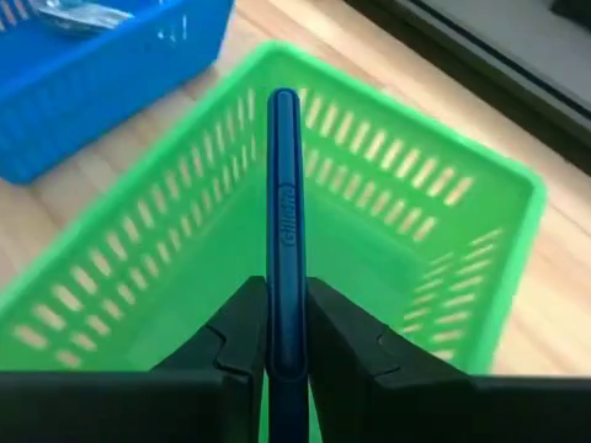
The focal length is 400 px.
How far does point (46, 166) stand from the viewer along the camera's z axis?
167 millimetres

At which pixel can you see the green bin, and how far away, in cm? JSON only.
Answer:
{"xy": [441, 211], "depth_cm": 16.5}

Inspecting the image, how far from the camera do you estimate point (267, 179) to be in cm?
11.2

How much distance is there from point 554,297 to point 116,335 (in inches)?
7.29

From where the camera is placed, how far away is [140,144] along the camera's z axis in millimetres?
189

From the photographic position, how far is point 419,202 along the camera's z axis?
0.168m

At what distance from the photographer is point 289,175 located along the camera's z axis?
11.2 cm

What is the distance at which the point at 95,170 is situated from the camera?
0.584ft

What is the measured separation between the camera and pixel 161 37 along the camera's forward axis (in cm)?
16.5

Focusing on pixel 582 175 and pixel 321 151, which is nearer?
pixel 321 151

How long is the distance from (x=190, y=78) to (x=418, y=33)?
14.4 cm

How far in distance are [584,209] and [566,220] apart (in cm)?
1.4

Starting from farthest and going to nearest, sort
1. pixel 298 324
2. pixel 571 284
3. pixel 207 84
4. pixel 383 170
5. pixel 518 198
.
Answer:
1. pixel 207 84
2. pixel 571 284
3. pixel 383 170
4. pixel 518 198
5. pixel 298 324

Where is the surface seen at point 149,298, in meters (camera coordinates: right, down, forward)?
(-0.056, 0.030, 0.149)

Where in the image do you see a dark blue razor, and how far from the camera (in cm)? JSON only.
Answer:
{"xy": [282, 185], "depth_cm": 11.0}

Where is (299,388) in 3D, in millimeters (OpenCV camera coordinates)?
(1, 36, 87)

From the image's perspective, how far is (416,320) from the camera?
0.151 meters

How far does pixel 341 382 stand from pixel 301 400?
18 mm

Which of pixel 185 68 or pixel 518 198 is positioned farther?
pixel 185 68
